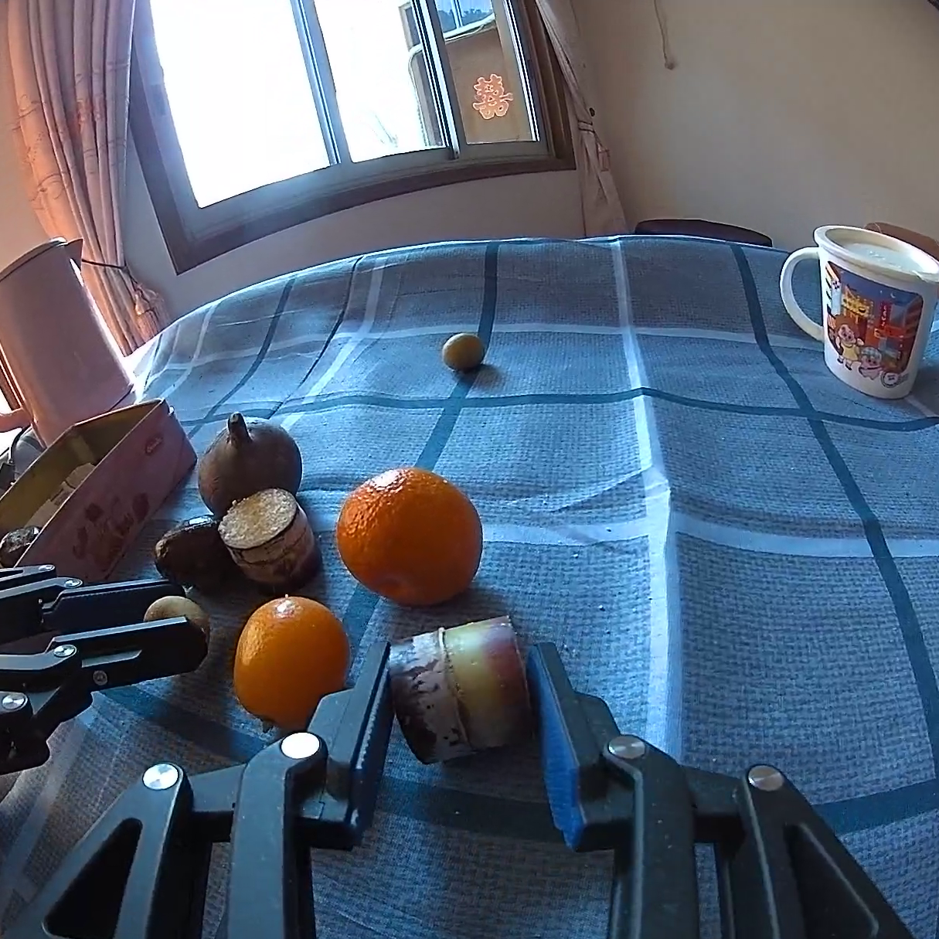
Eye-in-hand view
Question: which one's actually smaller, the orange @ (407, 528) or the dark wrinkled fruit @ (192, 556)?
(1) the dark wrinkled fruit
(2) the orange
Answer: 1

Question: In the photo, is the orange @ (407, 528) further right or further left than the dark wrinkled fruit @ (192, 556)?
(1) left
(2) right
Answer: 2

